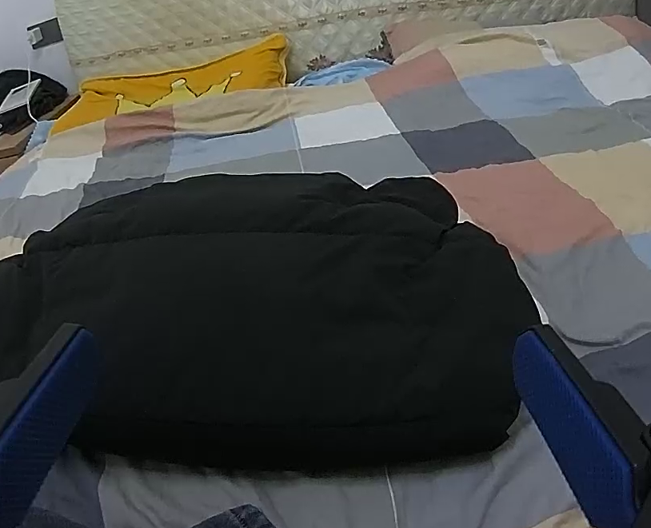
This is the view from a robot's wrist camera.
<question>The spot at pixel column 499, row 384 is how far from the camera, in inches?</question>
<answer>Roughly 12.6 inches.</answer>
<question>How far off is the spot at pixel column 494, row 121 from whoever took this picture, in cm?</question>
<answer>Roughly 84.6 centimeters.</answer>
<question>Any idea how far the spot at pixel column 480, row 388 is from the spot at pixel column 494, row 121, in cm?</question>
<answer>Roughly 66.3 centimeters.</answer>
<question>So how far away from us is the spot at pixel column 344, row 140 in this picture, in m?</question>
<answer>Roughly 0.881 meters.</answer>
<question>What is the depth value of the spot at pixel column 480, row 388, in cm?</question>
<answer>Roughly 32.0 centimeters.</answer>
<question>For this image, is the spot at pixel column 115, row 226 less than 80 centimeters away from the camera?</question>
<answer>Yep.</answer>
